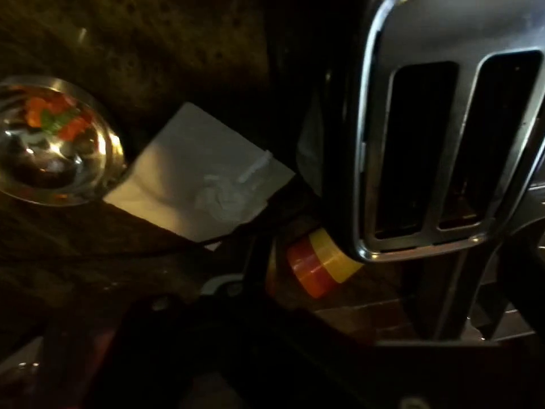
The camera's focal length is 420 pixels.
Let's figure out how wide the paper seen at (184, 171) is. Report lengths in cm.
13.5 centimetres.
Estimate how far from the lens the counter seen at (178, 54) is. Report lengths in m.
0.365 metres.
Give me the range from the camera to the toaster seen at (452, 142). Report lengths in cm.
26.0 centimetres.
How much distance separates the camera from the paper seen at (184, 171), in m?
0.447 metres.
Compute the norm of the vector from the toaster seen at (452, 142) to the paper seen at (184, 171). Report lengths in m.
0.290 metres.
